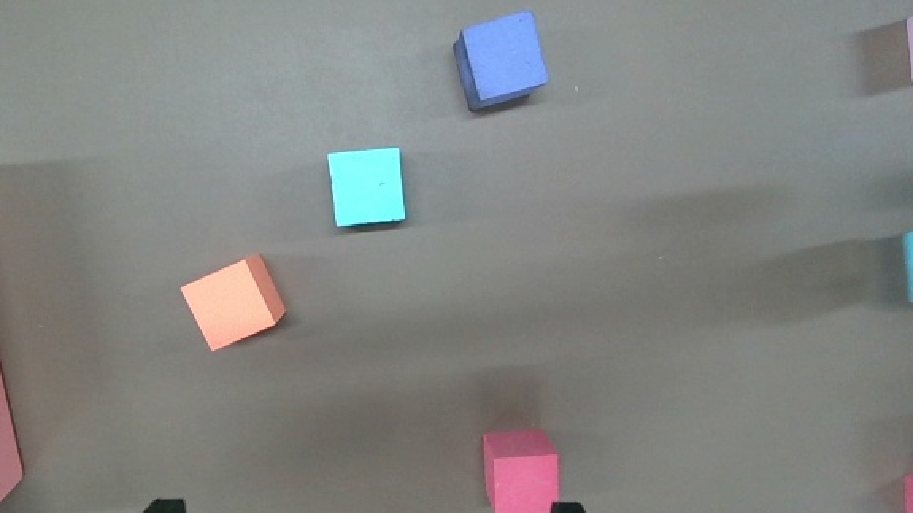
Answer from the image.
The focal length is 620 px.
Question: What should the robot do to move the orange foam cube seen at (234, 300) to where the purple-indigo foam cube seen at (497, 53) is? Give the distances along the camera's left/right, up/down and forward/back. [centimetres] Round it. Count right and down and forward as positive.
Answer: [+22, -20, -2]

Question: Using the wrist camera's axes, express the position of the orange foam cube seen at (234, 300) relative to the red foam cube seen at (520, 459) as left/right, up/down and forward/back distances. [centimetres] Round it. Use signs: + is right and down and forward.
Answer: [-24, -14, -4]

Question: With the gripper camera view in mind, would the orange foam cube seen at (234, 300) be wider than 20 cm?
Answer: no

